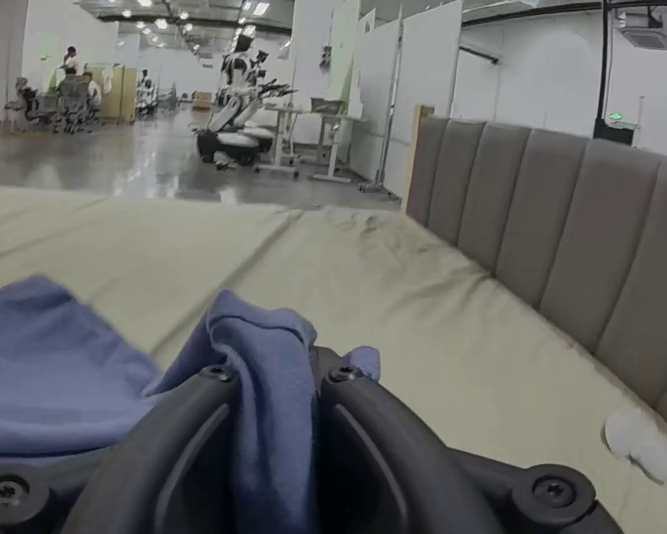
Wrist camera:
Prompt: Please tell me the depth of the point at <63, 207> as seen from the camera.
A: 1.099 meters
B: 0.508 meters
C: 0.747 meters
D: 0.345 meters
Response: C

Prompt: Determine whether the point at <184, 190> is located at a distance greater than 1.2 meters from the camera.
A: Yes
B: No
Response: A

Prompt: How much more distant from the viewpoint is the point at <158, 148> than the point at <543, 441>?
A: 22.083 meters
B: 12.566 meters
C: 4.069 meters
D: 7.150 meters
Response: C

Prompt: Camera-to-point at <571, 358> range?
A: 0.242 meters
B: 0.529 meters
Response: B

